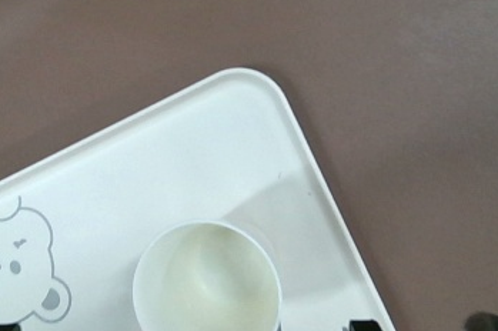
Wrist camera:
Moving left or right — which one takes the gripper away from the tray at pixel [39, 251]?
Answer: Right.
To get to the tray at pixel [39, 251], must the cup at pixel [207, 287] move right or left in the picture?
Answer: Left.
